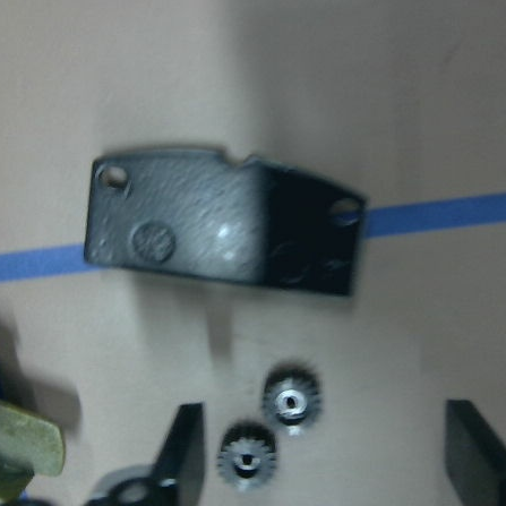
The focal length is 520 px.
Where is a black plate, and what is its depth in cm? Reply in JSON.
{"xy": [224, 221], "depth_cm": 16.7}
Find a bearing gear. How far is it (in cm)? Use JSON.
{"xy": [290, 395], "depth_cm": 18.8}
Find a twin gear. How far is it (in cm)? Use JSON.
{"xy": [247, 456], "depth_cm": 19.1}
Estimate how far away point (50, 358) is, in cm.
18.6
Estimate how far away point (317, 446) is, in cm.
19.3
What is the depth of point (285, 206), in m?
0.167
